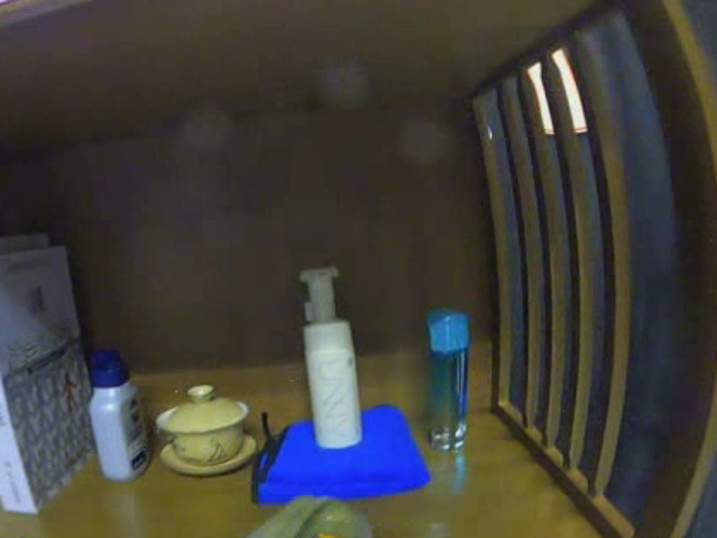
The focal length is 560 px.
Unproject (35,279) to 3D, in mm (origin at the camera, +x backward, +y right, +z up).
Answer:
(-432, -278, -7)

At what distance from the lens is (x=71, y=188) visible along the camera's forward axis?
0.537m

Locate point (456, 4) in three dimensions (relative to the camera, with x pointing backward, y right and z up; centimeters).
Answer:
(-27.3, 6.5, 16.1)

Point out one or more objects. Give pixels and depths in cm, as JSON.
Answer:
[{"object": "blue cap", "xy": [107, 368], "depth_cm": 44.1}, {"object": "lidded ceramic cup", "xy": [203, 430], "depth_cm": 44.2}, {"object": "slim blue bottle", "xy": [447, 379], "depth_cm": 49.4}, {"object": "white pump bottle", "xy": [330, 366], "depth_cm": 49.4}, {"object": "folded blue cloth", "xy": [341, 461], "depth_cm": 45.2}]

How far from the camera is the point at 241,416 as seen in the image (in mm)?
471

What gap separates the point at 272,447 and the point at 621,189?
1.241ft

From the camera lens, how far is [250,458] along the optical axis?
0.477 meters

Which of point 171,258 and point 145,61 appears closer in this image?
point 145,61

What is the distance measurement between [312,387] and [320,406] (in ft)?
0.070

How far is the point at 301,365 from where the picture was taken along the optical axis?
0.574 metres

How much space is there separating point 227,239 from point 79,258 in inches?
6.41

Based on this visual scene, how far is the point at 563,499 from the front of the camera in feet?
1.265

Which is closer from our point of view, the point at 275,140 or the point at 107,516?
the point at 107,516

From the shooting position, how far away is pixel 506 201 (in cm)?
52.8

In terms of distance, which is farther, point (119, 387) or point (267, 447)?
point (267, 447)

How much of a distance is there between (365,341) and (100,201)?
12.74 inches

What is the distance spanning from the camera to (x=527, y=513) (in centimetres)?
37.3

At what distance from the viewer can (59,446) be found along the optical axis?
0.428m
